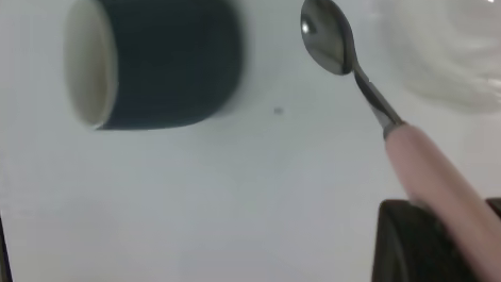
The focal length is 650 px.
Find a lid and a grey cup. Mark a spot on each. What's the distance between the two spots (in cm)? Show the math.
Lid: at (465, 12), depth ≈ 26.1 cm
Grey cup: at (154, 53), depth ≈ 35.1 cm
Gap in the image plane ≈ 13.0 cm
Depth gap = 35.1 − 26.1 = 9.0 cm
Total distance = √(gap in the image plane² + depth gap²) = √(13.0² + 9.0²) = 15.8 cm
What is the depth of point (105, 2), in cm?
35.4
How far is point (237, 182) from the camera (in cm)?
40.8
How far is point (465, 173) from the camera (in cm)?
26.8
